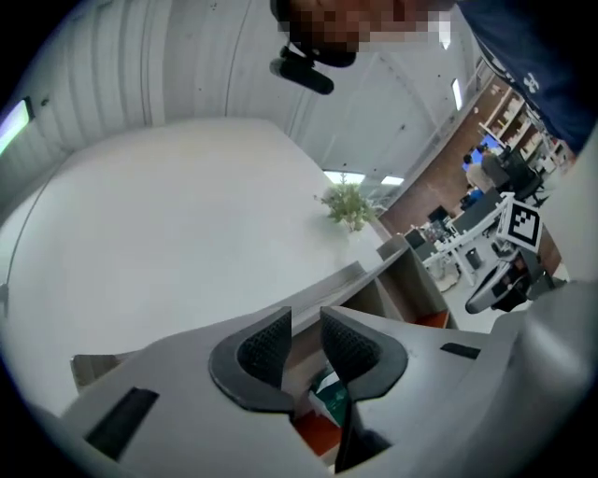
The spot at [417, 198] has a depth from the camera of 275.9 centimetres.
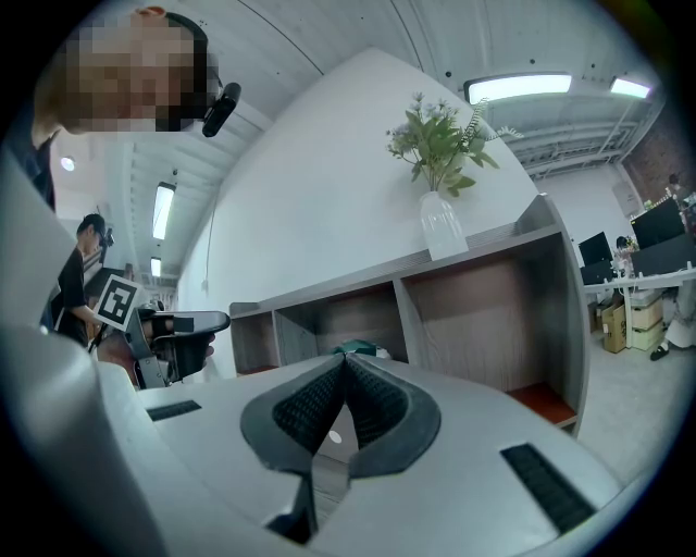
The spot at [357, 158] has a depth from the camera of 47.0 centimetres.
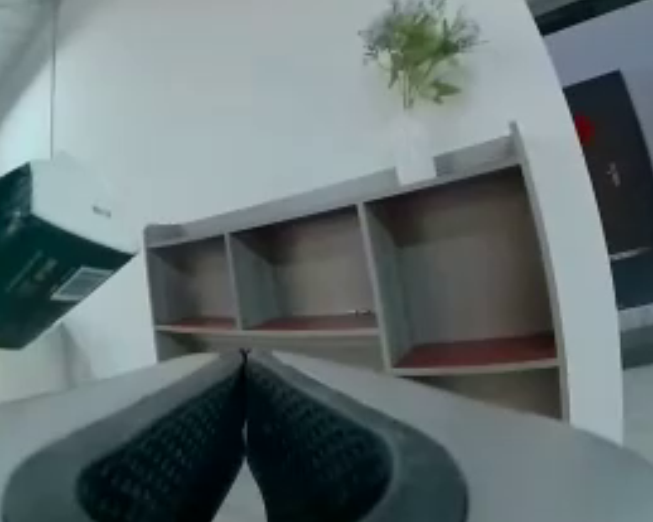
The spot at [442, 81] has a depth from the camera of 60.6 centimetres.
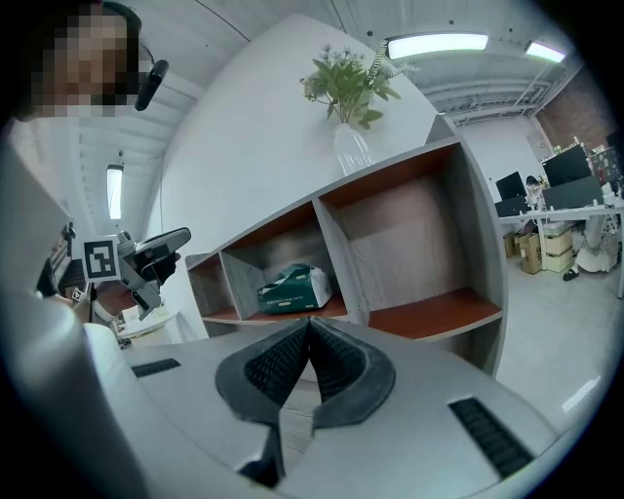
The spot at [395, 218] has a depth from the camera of 30.1 centimetres.
